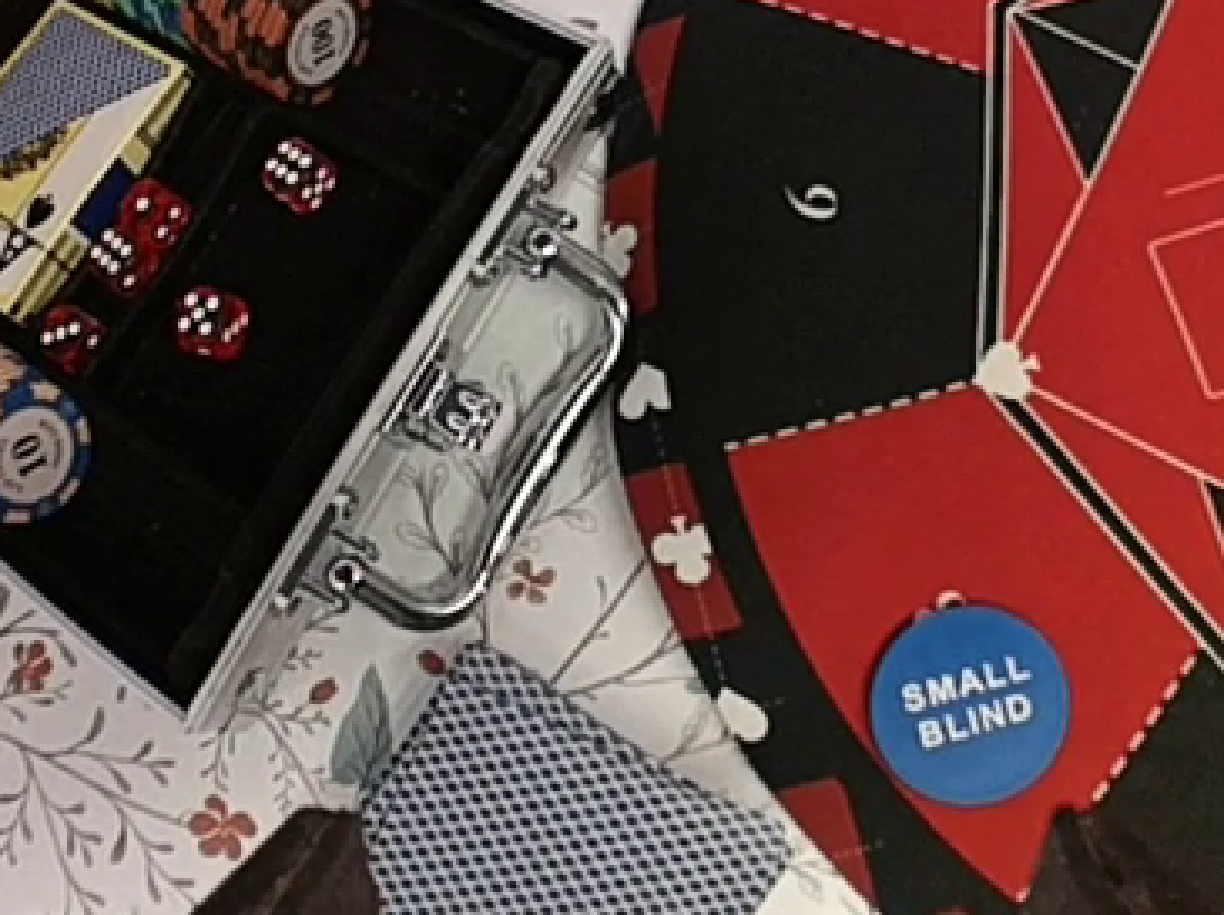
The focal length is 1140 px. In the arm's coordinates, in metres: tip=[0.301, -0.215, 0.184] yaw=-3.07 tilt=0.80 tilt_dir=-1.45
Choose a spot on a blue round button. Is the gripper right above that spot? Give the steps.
Blue round button: at (970, 698)
Going straight down, the gripper lands at: (743, 762)
Offset right in the image ≈ 0.055 m
Offset up in the image ≈ 0.014 m
Image right, in the arm's axes = (cos(yaw), sin(yaw)) = (cos(-3.07), sin(-3.07)) = (-0.997, -0.072)
Image up, in the arm's axes = (-sin(yaw), cos(yaw)) = (0.072, -0.997)
Move = offset right × image right + offset up × image up = 0.055 × (-0.997, -0.072) + 0.014 × (0.072, -0.997) = (-0.054, -0.018) m
Goal = tip + move = (0.301, -0.215) + (-0.054, -0.018) = (0.247, -0.233) m
Length of the move = √((-0.054)² + (-0.018)²) = 0.057 m
Lined up (within 0.02 m)? 0.057 ≥ 0.02, so no
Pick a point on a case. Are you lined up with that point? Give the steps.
Case: at (367, 457)
Going straight down, the gripper lands at: (743, 762)
Offset right in the image ≈ -0.088 m
Offset up in the image ≈ 0.071 m
Image right, in the arm's axes = (cos(yaw), sin(yaw)) = (cos(-3.07), sin(-3.07)) = (-0.997, -0.072)
Image up, in the arm's axes = (-sin(yaw), cos(yaw)) = (0.072, -0.997)
Move = offset right × image right + offset up × image up = -0.088 × (-0.997, -0.072) + 0.071 × (0.072, -0.997) = (0.093, -0.064) m
Goal = tip + move = (0.301, -0.215) + (0.093, -0.064) = (0.394, -0.279) m
Length of the move = √(0.093² + (-0.064)²) = 0.113 m
Lined up (within 0.02 m)? 0.113 ≥ 0.02, so no
